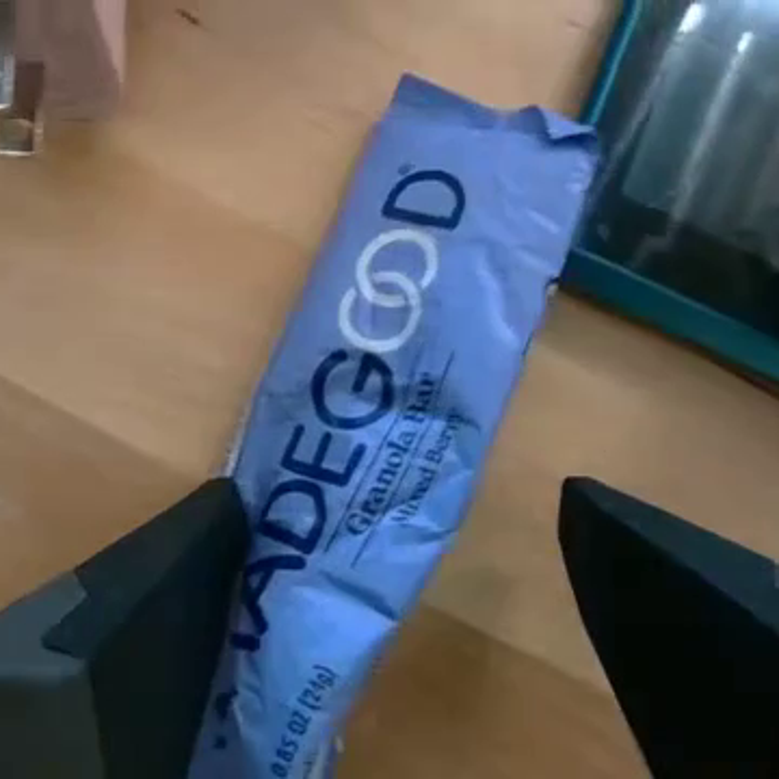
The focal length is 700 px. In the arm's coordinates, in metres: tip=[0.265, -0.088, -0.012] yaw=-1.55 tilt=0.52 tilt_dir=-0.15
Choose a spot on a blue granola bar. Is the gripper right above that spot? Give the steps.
Blue granola bar: at (381, 390)
Going straight down, the gripper lands at: (405, 511)
Error right in the image ≈ -0.006 m
Error up in the image ≈ 0.017 m
Image right, in the arm's axes = (cos(yaw), sin(yaw)) = (cos(-1.55), sin(-1.55)) = (0.021, -1.000)
Image up, in the arm's axes = (-sin(yaw), cos(yaw)) = (1.000, 0.021)
Move = error right * image right + error up * image up = -0.006 * (0.021, -1.000) + 0.017 * (1.000, 0.021) = (0.017, 0.006) m
New position = tip + move = (0.265, -0.088) + (0.017, 0.006) = (0.282, -0.082) m
Length of the move = sqrt(0.017^2 + 0.006^2) = 0.018 m
Lined up (within 0.02 m)? 0.018 < 0.02, so yes
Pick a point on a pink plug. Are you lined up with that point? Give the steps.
Pink plug: at (46, 53)
Going straight down, the gripper lands at: (405, 511)
Error right in the image ≈ -0.056 m
Error up in the image ≈ 0.067 m
Image right, in the arm's axes = (cos(yaw), sin(yaw)) = (cos(-1.55), sin(-1.55)) = (0.021, -1.000)
Image up, in the arm's axes = (-sin(yaw), cos(yaw)) = (1.000, 0.021)
Move = error right * image right + error up * image up = -0.056 * (0.021, -1.000) + 0.067 * (1.000, 0.021) = (0.066, 0.057) m
New position = tip + move = (0.265, -0.088) + (0.066, 0.057) = (0.331, -0.031) m
Length of the move = sqrt(0.066^2 + 0.057^2) = 0.087 m
Lined up (within 0.02 m)? 0.087 >= 0.02, so no
